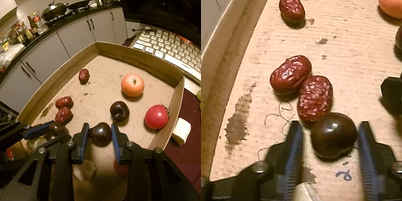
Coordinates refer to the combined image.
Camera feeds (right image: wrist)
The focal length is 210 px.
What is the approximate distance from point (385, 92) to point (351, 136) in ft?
0.123

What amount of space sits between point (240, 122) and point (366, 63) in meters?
0.101

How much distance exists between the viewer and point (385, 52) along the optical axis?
15.3 centimetres

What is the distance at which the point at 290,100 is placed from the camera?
145 mm

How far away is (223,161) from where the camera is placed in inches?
5.27

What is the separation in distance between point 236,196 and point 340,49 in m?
0.128

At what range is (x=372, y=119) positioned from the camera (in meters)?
0.133

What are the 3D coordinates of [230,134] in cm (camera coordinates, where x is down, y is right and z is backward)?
(2.4, -4.9, -14.1)

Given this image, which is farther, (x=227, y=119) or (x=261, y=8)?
(x=261, y=8)

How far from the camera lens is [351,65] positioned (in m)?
0.150

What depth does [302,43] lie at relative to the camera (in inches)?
6.41

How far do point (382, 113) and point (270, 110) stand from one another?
2.97 inches

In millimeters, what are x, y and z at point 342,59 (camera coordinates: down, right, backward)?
(-30, 31, -153)

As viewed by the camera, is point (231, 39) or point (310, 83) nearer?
point (310, 83)

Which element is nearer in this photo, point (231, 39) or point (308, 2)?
point (231, 39)

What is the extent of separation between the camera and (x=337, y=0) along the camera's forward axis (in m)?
0.181

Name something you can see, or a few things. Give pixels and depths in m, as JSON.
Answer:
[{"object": "dark plum", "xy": [333, 134], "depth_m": 0.111}, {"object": "tray floor", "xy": [345, 174], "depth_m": 0.122}]

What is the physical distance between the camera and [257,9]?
0.179 metres
